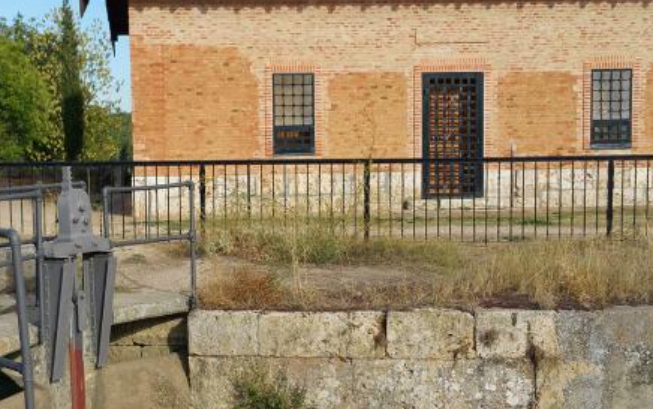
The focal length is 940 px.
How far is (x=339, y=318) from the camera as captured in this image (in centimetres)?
799

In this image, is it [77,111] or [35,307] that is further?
[77,111]

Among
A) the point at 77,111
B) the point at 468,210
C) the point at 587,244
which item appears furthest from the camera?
the point at 77,111

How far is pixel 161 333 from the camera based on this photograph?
8753 millimetres

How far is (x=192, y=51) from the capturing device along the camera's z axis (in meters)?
19.4

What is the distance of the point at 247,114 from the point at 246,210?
7267 millimetres

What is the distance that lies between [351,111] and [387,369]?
12484mm

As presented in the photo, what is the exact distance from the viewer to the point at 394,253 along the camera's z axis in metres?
11.3

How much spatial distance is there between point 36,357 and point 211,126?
12449mm

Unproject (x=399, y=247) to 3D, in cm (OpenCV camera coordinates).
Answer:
(88, 53, 1147)

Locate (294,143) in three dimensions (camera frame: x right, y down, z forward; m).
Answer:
(-0.69, -1.31, 20.14)

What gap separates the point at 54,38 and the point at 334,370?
29.8 metres

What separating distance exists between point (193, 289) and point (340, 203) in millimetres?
4646

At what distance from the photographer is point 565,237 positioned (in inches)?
508

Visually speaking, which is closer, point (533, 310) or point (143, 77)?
point (533, 310)

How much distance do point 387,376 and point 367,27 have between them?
12.9 meters

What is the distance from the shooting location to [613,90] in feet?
67.9

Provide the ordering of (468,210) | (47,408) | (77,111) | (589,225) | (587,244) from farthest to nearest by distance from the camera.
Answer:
(77,111), (468,210), (589,225), (587,244), (47,408)

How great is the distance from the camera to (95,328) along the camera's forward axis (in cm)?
813

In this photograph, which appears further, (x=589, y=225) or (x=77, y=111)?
(x=77, y=111)

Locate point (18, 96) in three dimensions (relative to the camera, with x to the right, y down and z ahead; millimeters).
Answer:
(-13334, -4671, 40620)

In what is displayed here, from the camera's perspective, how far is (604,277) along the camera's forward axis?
28.6 feet

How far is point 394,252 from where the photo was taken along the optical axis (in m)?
11.3
